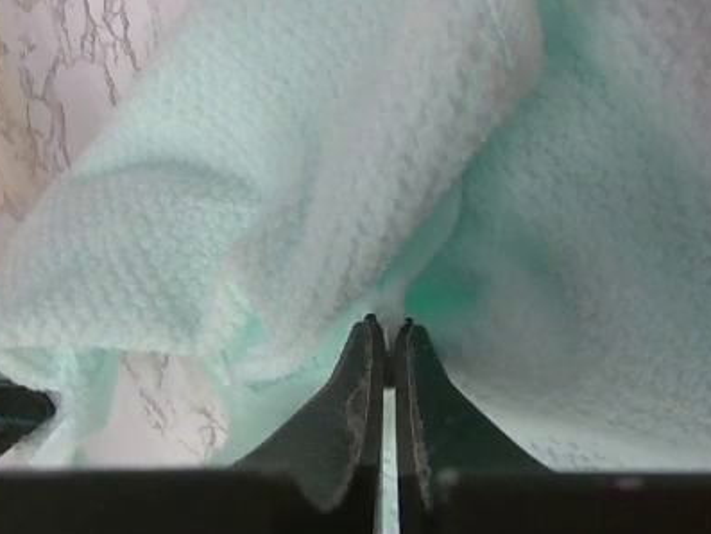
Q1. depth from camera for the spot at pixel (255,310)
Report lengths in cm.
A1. 17.7 centimeters or so.

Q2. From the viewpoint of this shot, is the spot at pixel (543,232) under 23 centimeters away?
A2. yep

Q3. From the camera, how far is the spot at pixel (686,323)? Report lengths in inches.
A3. Roughly 5.1 inches from the viewpoint.

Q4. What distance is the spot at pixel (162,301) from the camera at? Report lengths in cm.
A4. I'd estimate 19.1 centimeters.

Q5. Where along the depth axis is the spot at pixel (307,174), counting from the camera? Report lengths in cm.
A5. It's roughly 16.8 centimeters from the lens.

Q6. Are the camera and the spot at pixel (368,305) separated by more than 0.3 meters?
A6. nope

